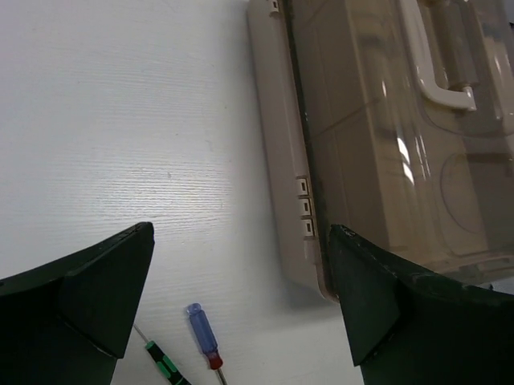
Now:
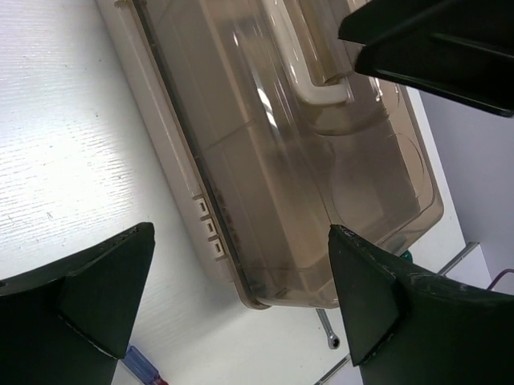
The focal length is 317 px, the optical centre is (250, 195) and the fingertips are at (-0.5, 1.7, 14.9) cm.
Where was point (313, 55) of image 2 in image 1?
[439, 64]
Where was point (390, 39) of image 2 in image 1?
out of view
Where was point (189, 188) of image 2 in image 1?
[295, 168]
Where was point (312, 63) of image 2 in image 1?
[437, 69]
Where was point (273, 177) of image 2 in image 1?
[383, 155]
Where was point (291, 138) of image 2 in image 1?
[408, 124]
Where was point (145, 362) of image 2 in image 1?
[209, 330]
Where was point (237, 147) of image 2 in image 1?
[350, 130]
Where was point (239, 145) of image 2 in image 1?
[353, 127]
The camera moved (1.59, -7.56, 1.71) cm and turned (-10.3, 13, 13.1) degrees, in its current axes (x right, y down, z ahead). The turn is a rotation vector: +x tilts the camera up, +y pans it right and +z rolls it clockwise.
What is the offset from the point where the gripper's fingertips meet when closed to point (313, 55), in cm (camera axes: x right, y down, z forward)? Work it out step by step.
Same point in image 1: (439, 64)
Lens distortion: small
Without the rotation = (439, 64) rotated by (10.3, -13, -13.1) degrees = (326, -25)
Disparity in y = -25 - 55 = -80 px
Pixels from centre = -25 - 195 = -220 px
Depth = (focal length * move down - pixels from centre * move ahead) / disparity = (317 * (-7.56) - (-220) * 1.71) / (-80) = (-2396.52 - (-376.2)) / (-80) = -2020.32 / (-80) = 25.3 cm
Right of the camera ≈ 5.0 cm
Down from the camera ≈ -11.3 cm
Offset = (right, down, depth) - fingertips = (5.0, -11.3, 25.3) - (-0.5, 1.7, 14.9) = (5.5, -13.0, 10.4) cm
Between the fingers? no
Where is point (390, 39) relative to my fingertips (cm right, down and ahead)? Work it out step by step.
Same point in image 1: out of view, so can't triangulate
Estimated depth ≈ 15.1 cm
Right of the camera = (x - centre x) * depth / focal length = (390 - 250) * 15.1 / 317 = 6.7 cm
Down from the camera = (y - centre y) * depth / focal length = (39 - 195) * 15.1 / 317 = -7.4 cm
Offset = (right, down, depth) - fingertips = (6.7, -7.4, 15.1) - (-0.5, 1.7, 14.9) = (7.2, -9.1, 0.2) cm
Between the fingers? no
